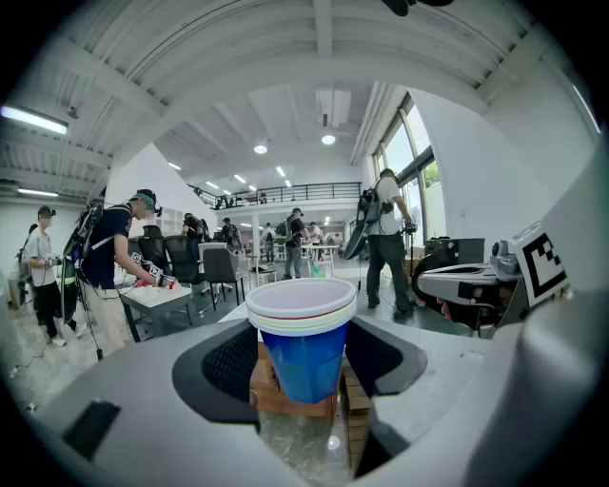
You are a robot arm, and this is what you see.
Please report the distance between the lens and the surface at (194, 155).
592.5 centimetres.

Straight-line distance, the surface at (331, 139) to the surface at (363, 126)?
136.8 centimetres.

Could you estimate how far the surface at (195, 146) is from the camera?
530.3 centimetres.

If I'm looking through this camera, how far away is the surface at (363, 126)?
378.0 centimetres.

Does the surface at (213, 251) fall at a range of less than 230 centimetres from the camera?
Yes.

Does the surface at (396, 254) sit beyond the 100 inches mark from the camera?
No.

